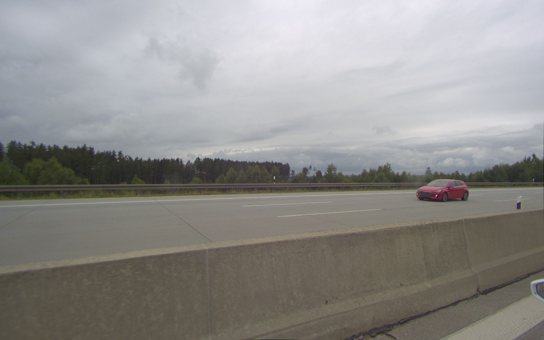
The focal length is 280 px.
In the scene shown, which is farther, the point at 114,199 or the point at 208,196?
the point at 208,196

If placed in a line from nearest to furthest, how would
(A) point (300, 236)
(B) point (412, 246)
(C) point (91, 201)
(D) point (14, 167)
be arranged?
(A) point (300, 236) → (B) point (412, 246) → (C) point (91, 201) → (D) point (14, 167)

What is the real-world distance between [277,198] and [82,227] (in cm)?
1088

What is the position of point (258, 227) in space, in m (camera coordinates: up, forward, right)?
(-1.66, 8.76, -0.49)

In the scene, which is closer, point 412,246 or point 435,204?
point 412,246

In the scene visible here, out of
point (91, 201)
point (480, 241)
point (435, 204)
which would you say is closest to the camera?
point (480, 241)

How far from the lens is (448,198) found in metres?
19.3

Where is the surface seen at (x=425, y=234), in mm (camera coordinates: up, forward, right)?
(-716, 3312, 1799)

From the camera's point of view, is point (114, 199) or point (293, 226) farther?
point (114, 199)

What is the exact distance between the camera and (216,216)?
10504 millimetres

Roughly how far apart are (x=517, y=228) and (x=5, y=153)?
46840 millimetres

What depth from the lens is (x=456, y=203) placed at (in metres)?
16.6

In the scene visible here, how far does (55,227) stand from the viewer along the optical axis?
8.03 metres

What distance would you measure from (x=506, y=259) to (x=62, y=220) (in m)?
11.6

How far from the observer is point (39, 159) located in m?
47.3

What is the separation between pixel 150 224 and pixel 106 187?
1096 centimetres

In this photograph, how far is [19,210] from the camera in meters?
11.1

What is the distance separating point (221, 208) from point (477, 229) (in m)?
10.3

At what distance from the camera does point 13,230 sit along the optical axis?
7658mm

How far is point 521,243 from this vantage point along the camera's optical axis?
447 centimetres

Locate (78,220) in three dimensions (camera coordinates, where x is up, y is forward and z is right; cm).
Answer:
(-153, 917, -642)

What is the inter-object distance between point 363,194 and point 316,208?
9.67 metres

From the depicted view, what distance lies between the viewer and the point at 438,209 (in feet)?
44.7
